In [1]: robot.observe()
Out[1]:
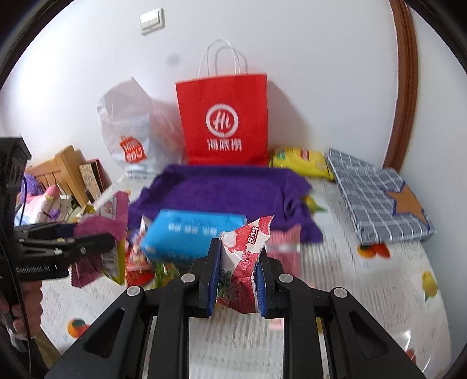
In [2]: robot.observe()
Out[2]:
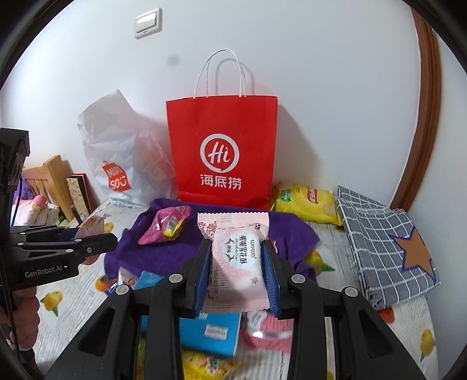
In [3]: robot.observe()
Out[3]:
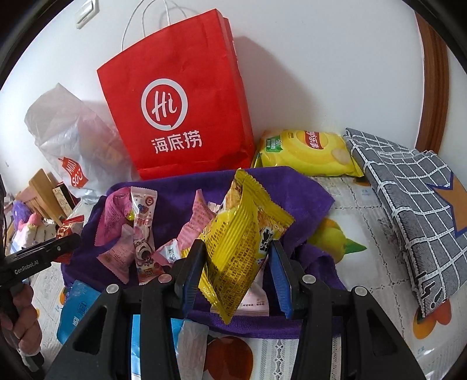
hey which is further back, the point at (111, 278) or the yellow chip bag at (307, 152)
The yellow chip bag at (307, 152)
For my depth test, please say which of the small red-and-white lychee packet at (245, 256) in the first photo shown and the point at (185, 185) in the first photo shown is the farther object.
The point at (185, 185) in the first photo shown
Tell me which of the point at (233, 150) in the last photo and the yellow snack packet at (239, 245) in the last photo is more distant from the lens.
The point at (233, 150) in the last photo
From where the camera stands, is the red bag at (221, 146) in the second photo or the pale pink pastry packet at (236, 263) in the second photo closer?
The pale pink pastry packet
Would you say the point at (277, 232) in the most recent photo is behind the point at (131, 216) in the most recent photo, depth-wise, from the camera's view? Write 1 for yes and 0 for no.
0
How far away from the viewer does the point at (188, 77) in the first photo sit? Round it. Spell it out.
Seventeen inches
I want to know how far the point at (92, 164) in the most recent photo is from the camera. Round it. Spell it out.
Eleven inches
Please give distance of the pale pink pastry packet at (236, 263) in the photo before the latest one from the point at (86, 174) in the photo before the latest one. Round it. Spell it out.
Thirty-five inches
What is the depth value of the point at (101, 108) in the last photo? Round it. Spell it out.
Twelve inches
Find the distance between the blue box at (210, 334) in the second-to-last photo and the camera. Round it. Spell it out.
Six inches
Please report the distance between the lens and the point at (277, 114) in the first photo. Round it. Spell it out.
Nineteen inches
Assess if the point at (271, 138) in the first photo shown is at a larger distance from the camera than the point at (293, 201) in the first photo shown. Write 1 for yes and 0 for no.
1
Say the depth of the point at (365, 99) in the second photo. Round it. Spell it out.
Twelve inches
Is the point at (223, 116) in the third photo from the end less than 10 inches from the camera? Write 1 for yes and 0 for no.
0
